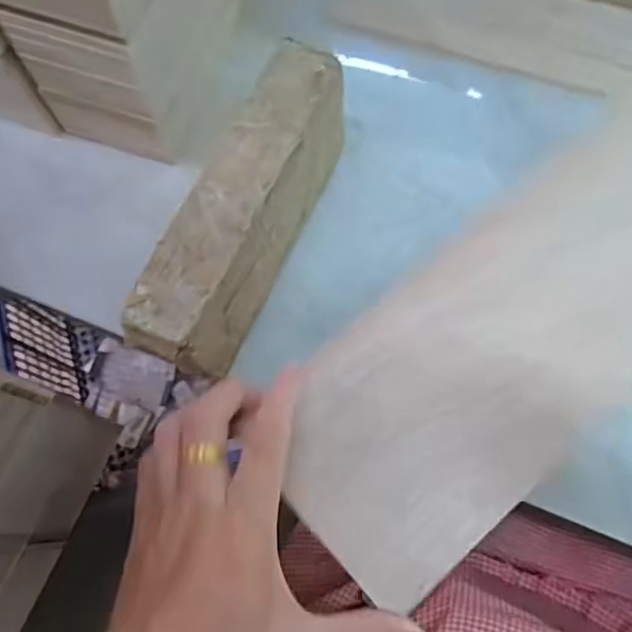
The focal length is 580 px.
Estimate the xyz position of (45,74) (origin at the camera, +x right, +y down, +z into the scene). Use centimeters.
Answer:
(-18.2, -16.3, 39.2)

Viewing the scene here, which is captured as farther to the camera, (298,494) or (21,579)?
(21,579)

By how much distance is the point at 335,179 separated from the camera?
0.443 metres

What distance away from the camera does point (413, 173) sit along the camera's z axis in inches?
17.51

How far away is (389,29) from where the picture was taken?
1.592 feet

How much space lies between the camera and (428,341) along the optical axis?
0.314 m

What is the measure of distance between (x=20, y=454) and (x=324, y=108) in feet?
1.126

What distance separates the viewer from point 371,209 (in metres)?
0.441

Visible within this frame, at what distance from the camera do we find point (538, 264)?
33.8cm

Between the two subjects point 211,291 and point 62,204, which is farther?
point 62,204

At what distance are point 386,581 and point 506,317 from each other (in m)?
0.152

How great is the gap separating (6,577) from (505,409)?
45.2 cm

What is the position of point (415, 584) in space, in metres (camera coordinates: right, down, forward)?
(0.048, 0.130, 0.283)

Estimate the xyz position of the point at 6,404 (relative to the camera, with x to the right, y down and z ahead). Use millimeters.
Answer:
(-211, 61, 397)

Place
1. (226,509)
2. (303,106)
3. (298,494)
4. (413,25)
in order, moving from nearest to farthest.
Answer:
(226,509) → (298,494) → (303,106) → (413,25)

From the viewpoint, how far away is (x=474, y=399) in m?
0.306

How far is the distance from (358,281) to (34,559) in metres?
0.402

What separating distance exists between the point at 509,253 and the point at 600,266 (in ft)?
0.185

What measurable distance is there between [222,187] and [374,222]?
0.475 ft

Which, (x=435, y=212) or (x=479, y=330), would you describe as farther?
(x=435, y=212)

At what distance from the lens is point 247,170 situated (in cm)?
33.6

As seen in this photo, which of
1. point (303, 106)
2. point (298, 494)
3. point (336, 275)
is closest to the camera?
point (298, 494)

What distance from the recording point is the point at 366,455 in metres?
0.303
